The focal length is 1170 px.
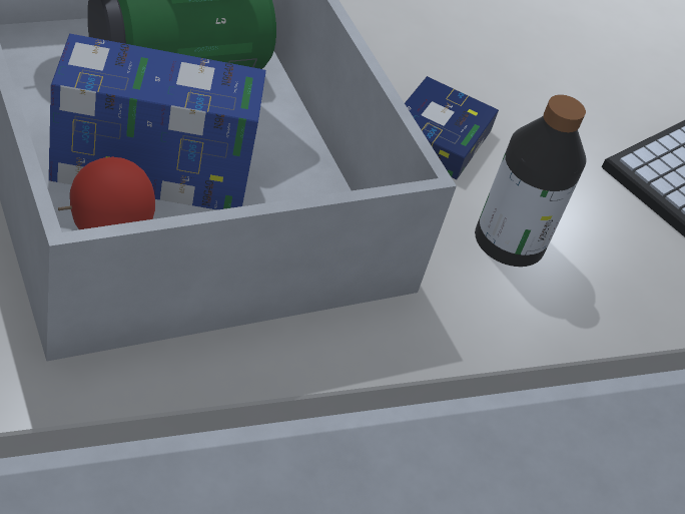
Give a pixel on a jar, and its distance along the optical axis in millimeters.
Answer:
(189, 18), 1010 millimeters

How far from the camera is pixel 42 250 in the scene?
2.535ft

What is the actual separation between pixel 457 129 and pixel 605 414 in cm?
78.8

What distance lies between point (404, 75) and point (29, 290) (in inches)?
18.07

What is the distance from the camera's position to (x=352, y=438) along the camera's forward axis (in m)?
1.59

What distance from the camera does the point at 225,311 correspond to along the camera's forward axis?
34.14 inches

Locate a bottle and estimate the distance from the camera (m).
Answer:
(533, 185), 0.927 m

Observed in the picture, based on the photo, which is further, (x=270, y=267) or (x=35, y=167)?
(x=270, y=267)

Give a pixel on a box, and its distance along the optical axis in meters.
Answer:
[451,122], 1.064 meters

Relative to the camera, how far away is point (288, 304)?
2.924 ft

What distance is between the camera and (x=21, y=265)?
2.860 feet

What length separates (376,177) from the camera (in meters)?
0.96

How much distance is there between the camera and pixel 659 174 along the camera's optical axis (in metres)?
1.09

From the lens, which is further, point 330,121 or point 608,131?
point 608,131

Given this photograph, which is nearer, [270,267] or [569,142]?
[270,267]

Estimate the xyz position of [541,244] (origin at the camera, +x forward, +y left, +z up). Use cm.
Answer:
(97.9, -16.7, 1.0)

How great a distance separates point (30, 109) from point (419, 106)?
34.7 cm

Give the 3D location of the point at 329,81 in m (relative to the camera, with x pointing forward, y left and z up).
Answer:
(1.017, 0.011, 0.153)

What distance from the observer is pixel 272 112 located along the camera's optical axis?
1.06 metres

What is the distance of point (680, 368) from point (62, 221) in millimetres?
524
